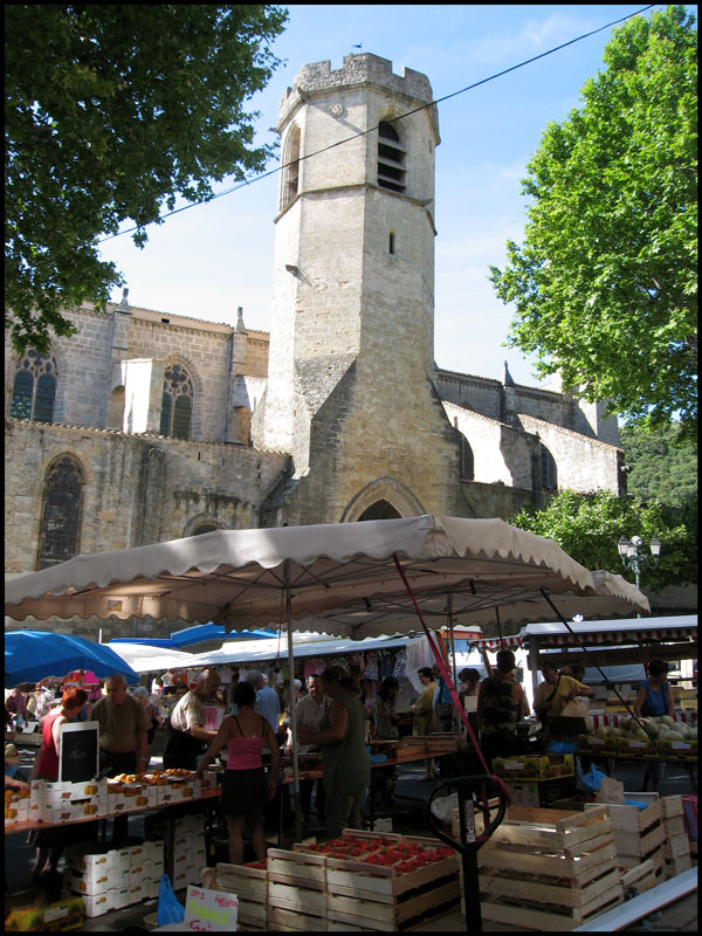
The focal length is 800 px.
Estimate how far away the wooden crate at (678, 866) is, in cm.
512.9
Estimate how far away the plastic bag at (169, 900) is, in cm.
434.8
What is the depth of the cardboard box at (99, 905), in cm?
502.0
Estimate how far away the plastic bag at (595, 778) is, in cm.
619.5
